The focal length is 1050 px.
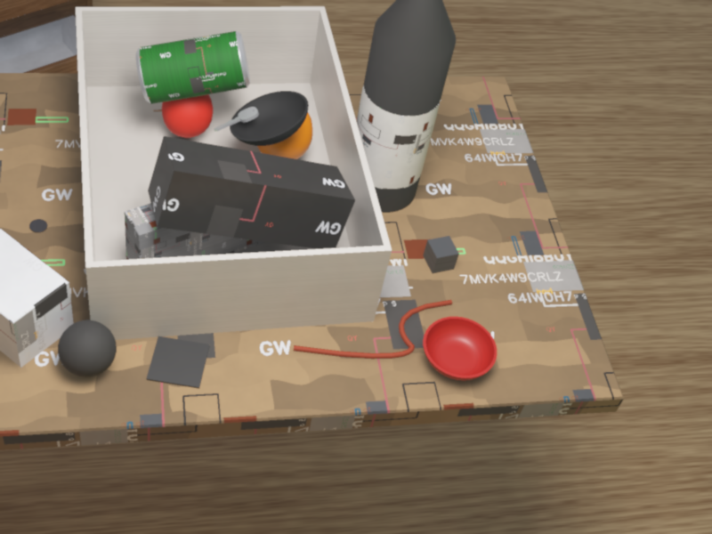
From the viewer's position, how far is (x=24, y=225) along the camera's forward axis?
116.6cm

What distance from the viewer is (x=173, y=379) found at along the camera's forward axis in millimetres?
1061

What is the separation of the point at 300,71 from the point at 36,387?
55.6 centimetres

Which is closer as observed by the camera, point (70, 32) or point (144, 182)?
point (144, 182)

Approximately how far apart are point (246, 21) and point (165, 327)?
42.3 cm

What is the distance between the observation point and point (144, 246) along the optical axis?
3.554ft

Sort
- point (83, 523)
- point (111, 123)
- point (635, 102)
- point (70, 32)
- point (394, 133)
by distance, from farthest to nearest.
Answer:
point (635, 102) → point (70, 32) → point (83, 523) → point (111, 123) → point (394, 133)

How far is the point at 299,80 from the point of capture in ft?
4.521

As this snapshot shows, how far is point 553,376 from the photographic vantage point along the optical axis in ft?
3.719

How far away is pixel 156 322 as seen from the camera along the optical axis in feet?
3.528

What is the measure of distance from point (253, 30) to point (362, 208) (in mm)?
313

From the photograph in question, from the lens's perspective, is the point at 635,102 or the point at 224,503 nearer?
the point at 224,503

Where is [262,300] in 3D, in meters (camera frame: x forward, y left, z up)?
(1.081, 0.096, -0.034)

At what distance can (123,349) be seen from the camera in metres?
1.079

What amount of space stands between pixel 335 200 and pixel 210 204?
13.1cm

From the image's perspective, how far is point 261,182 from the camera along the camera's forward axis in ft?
3.450

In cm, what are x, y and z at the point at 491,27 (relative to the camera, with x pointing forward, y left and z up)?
(273.4, -35.5, 62.7)
